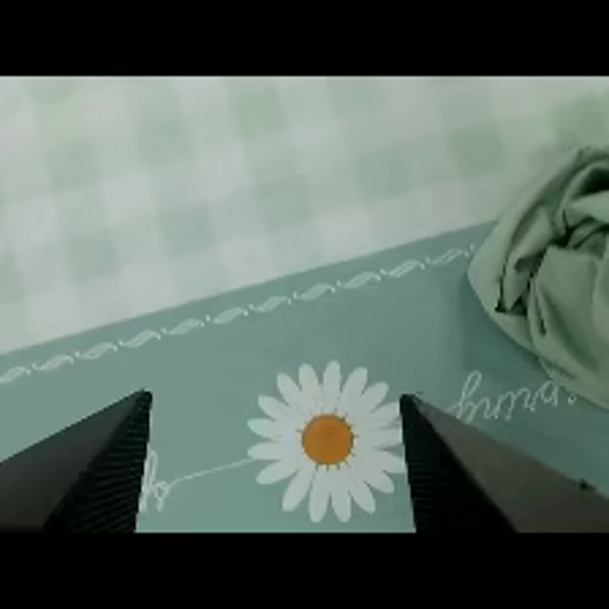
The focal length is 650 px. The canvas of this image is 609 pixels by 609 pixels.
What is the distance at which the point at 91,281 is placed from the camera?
1.659 ft

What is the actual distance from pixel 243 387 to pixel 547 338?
8.64 inches

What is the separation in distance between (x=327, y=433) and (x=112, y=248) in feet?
0.71

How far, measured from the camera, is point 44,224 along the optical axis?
0.51 metres

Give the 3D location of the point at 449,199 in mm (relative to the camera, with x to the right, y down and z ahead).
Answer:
(127, -88, 500)

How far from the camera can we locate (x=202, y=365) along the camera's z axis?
492mm

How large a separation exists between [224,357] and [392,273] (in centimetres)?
14.2

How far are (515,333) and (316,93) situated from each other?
24.0 centimetres

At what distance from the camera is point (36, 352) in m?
0.50

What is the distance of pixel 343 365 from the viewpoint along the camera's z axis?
0.49 m

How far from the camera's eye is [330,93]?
0.52 metres

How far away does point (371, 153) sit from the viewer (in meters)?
0.51

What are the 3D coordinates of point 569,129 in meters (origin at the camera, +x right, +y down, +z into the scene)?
(0.220, -0.143, 0.502)

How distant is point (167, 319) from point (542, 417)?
0.941ft

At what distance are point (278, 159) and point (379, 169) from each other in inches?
3.10

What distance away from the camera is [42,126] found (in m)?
0.53

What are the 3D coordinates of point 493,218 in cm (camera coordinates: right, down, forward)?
(16.0, -7.3, 49.7)

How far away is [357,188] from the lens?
19.87 inches
